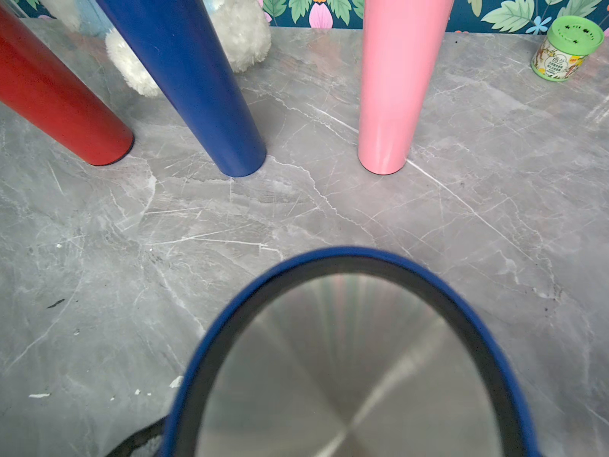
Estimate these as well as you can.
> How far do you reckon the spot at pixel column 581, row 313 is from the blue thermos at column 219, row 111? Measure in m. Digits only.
0.391
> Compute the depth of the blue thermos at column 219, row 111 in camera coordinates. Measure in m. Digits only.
0.242
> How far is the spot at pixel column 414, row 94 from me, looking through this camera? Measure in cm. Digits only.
19.9
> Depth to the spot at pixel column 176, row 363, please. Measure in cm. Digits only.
26.6
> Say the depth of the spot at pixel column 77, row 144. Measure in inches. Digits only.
13.3
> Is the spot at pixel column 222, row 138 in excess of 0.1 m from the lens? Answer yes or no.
yes
